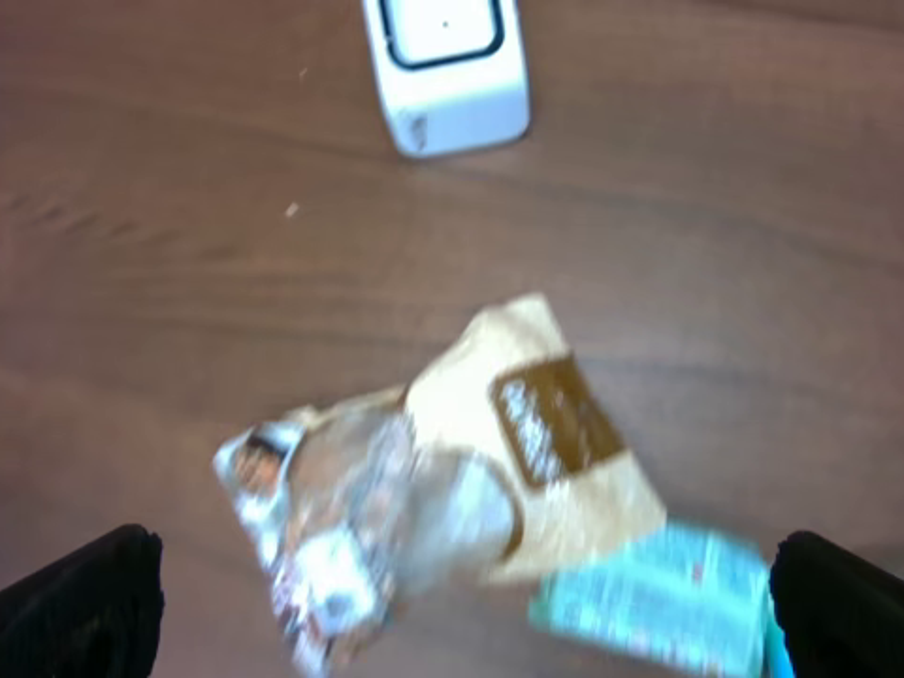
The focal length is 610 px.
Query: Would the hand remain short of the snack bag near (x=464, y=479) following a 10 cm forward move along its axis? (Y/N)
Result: Y
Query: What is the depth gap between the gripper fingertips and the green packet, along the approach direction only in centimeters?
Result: 16.5 cm
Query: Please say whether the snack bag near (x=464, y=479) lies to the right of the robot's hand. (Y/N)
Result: N
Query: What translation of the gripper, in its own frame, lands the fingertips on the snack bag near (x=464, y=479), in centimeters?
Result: 1.2 cm to the left, 14.8 cm down, 21.2 cm forward
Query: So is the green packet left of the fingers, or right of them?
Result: Right
